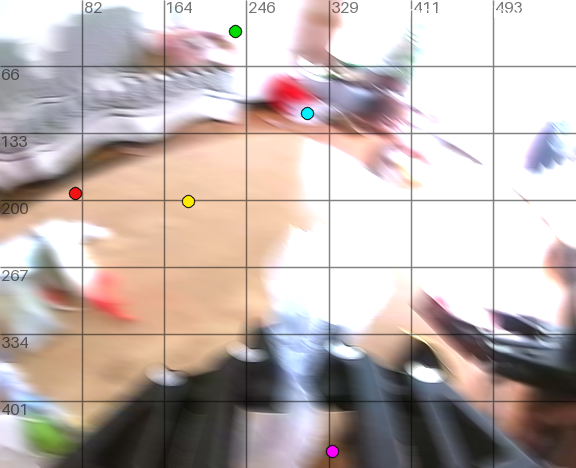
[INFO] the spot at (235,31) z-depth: 1.443 meters.
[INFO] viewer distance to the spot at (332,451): 0.163 meters.
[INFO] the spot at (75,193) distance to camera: 0.334 meters.
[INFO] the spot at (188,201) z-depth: 0.369 meters.
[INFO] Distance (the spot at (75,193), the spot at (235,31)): 1.800 meters.
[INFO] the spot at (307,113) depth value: 2.183 meters.
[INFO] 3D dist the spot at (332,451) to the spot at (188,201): 0.366 meters.
